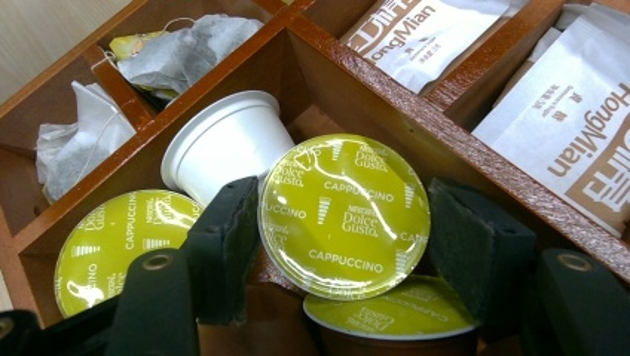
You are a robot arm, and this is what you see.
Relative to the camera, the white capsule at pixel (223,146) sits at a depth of 10.8 centimeters.
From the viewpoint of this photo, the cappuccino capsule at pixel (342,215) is 8.4 centimeters away.
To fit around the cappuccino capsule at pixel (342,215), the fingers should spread 4.5 centimeters.
